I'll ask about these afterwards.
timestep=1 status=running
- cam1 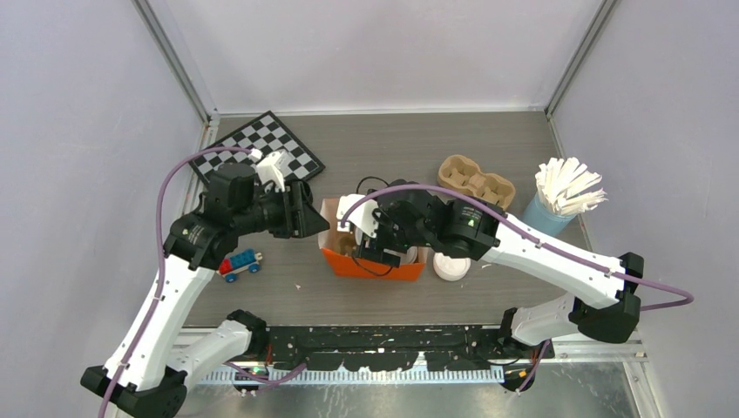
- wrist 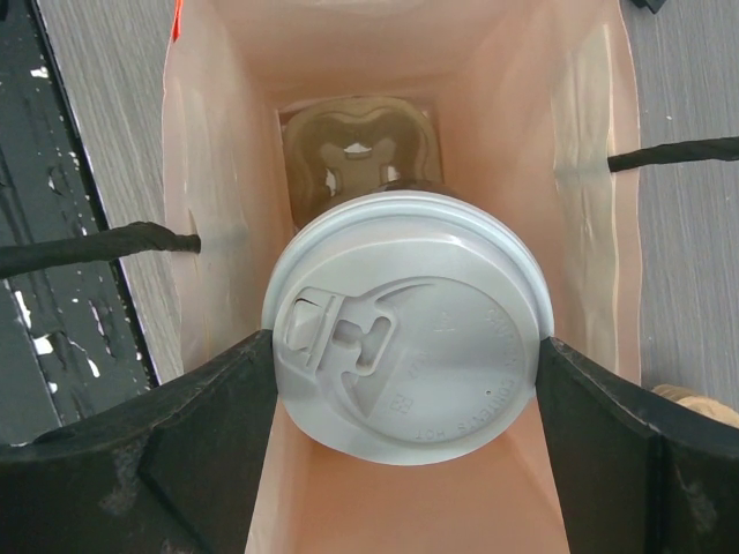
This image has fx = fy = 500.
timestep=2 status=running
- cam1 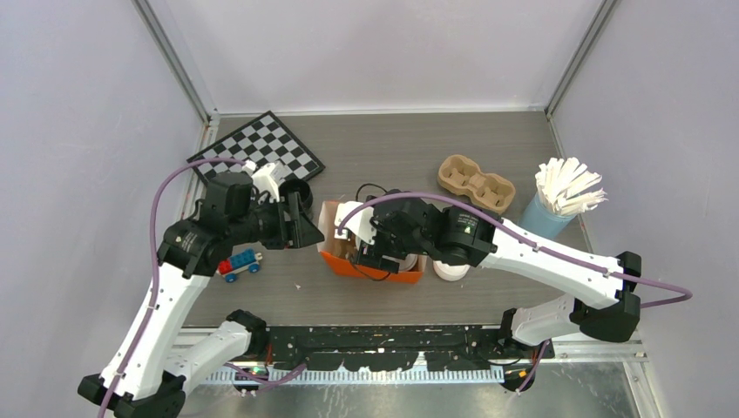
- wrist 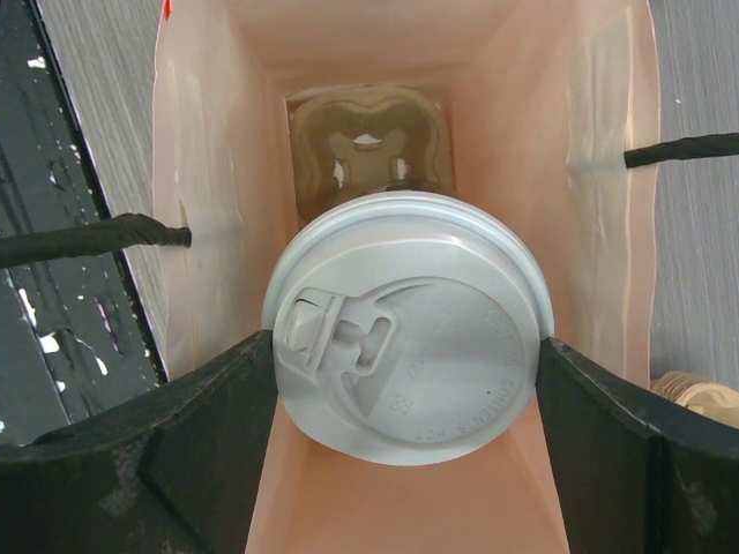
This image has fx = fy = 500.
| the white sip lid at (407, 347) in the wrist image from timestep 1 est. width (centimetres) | 7.8 |
